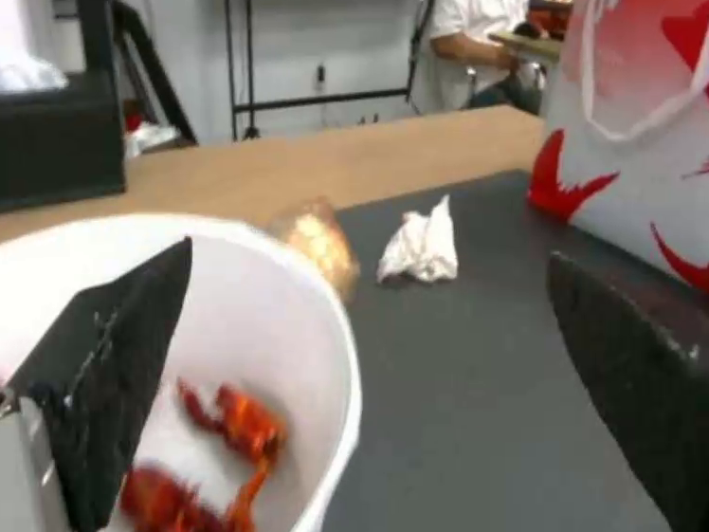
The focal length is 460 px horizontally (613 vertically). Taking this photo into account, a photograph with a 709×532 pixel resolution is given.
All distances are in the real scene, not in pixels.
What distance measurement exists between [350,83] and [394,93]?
350mm

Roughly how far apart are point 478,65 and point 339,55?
1436mm

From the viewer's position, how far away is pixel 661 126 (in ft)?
1.396

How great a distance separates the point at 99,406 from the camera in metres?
0.082

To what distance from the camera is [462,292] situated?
0.459 meters

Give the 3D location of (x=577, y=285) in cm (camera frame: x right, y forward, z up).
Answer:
(5.5, 11.6, -0.4)

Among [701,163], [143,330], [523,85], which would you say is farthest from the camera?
[523,85]

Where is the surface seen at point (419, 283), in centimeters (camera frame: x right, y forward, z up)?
(6.4, 46.5, -1.3)

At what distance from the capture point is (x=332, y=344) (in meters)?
0.247

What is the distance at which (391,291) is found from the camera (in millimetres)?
451

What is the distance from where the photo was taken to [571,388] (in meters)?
0.368

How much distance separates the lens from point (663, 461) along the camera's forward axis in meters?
0.091

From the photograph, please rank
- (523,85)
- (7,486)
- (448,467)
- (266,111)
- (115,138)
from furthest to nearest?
(266,111) > (523,85) > (115,138) > (448,467) > (7,486)

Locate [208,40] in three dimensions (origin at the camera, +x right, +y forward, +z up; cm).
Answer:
(-89.2, 276.4, 102.9)

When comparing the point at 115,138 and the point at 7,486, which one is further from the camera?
the point at 115,138

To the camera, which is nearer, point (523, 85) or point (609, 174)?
point (609, 174)

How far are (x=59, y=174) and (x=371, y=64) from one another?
3.125m

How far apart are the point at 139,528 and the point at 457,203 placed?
0.488 m

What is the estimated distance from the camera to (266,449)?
0.251m

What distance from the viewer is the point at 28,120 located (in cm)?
48.9

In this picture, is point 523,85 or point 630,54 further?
point 523,85

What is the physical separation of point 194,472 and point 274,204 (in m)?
0.352

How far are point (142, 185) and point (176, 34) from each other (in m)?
2.406
